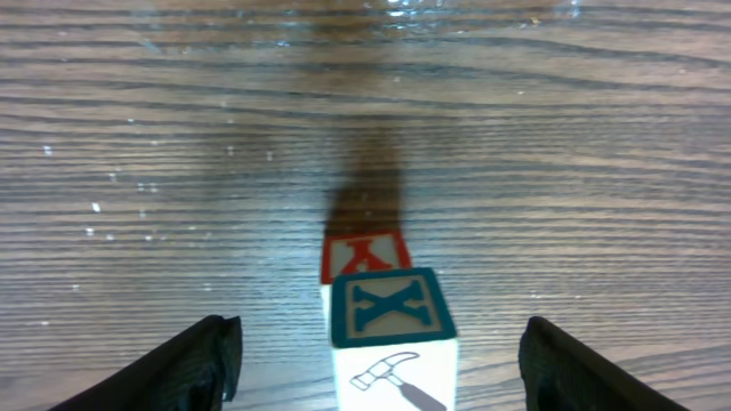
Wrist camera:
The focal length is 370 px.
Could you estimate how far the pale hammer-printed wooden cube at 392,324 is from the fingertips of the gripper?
About 0.01 m straight-line.

